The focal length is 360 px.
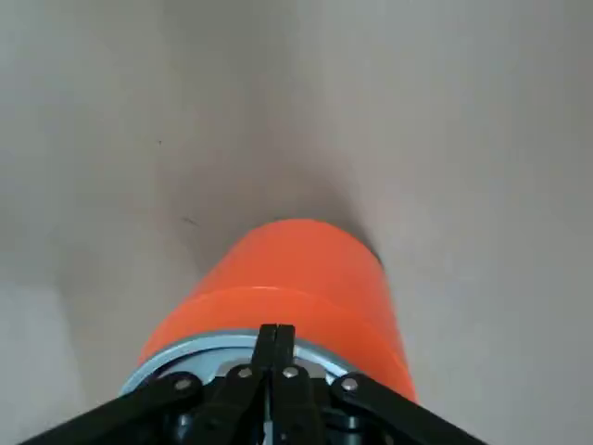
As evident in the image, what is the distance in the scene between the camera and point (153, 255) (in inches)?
14.23

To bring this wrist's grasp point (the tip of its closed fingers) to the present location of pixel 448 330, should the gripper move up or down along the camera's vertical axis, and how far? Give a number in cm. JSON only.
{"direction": "down", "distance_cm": 4.9}

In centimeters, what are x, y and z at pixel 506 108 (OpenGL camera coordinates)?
(17.3, 9.9, -29.6)

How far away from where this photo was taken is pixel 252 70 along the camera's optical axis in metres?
0.307

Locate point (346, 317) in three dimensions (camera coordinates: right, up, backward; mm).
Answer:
(22, -41, -165)

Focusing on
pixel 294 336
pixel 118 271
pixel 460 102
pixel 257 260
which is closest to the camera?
pixel 294 336

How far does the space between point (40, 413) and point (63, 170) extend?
307mm

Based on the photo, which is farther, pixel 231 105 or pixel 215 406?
pixel 231 105

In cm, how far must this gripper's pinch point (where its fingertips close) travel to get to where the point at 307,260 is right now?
6.6

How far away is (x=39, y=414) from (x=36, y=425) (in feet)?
0.058

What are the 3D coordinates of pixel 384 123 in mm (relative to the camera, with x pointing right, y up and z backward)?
(75, 89, -308)

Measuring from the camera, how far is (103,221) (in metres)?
0.358

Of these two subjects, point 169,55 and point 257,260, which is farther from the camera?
point 169,55

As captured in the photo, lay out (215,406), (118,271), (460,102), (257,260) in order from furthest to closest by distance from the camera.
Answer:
1. (118,271)
2. (460,102)
3. (257,260)
4. (215,406)

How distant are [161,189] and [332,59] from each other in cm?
19.5

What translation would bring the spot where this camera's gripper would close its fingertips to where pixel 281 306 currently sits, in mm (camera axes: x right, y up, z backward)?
(1, 16, -3)

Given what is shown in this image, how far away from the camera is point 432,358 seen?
355mm

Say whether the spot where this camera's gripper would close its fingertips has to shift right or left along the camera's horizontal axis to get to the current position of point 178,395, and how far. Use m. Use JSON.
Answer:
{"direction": "left", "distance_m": 0.025}

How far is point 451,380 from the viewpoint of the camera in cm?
35.8

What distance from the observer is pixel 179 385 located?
0.339 ft

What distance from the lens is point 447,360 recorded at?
35.3 cm

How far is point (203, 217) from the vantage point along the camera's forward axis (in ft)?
1.131

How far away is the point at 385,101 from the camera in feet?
0.996

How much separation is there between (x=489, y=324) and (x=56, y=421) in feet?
1.664

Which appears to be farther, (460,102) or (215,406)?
(460,102)

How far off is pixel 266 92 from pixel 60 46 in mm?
193

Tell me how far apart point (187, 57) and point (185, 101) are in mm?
37
